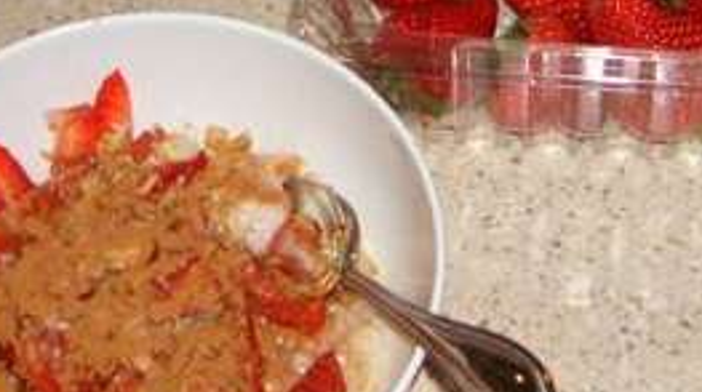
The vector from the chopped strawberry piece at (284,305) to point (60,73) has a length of 0.09 m.
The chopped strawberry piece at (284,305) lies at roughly 0.58 m from the camera.
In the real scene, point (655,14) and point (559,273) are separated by 0.07 m, point to point.
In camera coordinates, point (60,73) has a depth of 0.61 m.
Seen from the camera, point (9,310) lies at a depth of 0.57 m.
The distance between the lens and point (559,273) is 0.61 m.
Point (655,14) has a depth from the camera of 0.61 m.
